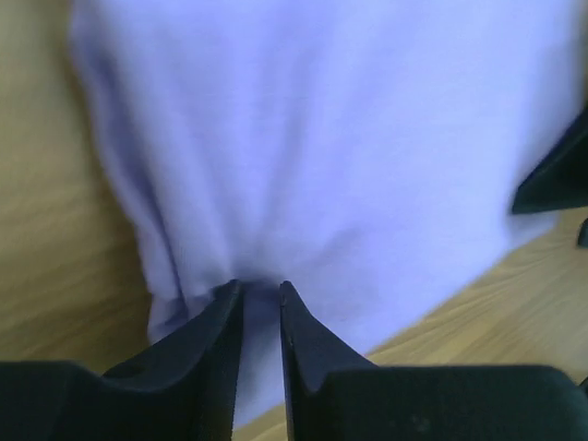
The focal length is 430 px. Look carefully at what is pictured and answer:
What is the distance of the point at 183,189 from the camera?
134 millimetres

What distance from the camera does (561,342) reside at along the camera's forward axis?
39.3 cm

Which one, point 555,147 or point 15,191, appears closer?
point 15,191

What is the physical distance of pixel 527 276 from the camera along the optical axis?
1.070 ft

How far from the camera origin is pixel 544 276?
345 mm

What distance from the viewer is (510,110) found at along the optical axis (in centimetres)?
22.1

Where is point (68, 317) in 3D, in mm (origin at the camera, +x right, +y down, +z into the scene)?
(-73, 31, 134)

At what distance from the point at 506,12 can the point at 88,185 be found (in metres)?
0.200

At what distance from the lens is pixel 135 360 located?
7.8 cm

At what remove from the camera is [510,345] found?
33.1cm

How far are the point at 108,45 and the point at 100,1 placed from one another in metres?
0.011

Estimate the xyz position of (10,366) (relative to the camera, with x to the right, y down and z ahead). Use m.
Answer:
(-0.023, 0.012, 0.033)

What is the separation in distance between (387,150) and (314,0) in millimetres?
66

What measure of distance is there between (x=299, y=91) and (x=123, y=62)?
0.198 ft

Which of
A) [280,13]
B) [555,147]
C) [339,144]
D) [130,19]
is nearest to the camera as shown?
[130,19]

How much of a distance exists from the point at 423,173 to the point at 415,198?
1.2 cm

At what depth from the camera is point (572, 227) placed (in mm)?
359

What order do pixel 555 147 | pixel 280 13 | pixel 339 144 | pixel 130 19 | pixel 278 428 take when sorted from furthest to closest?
pixel 555 147 → pixel 278 428 → pixel 339 144 → pixel 280 13 → pixel 130 19

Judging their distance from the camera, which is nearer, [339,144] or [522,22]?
[339,144]

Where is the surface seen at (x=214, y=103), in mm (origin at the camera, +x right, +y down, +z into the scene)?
(-26, -37, 137)

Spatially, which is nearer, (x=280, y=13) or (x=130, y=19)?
(x=130, y=19)

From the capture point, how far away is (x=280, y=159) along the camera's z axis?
0.155 metres
